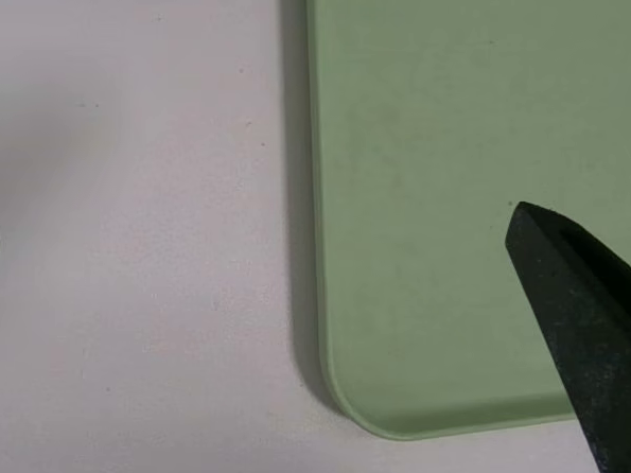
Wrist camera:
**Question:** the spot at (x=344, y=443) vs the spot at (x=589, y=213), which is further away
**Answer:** Seen from the camera, of the spot at (x=344, y=443) and the spot at (x=589, y=213) the further one is the spot at (x=589, y=213).

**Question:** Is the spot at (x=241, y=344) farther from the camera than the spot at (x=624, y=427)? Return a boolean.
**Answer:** true

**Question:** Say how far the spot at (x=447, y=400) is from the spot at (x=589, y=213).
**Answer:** In the real scene, the spot at (x=447, y=400) and the spot at (x=589, y=213) are separated by 9.9 cm, point to point.

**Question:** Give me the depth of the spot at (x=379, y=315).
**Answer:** In camera coordinates, the spot at (x=379, y=315) has a depth of 26.7 cm.

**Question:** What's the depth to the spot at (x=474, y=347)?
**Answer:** Along the camera's viewing axis, the spot at (x=474, y=347) is 28.3 cm out.

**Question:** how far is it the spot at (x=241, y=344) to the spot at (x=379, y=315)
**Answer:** The distance separating the spot at (x=241, y=344) and the spot at (x=379, y=315) is roughly 5.5 cm.

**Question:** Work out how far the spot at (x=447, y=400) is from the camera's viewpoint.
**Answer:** The range from the camera to the spot at (x=447, y=400) is 27.9 cm.

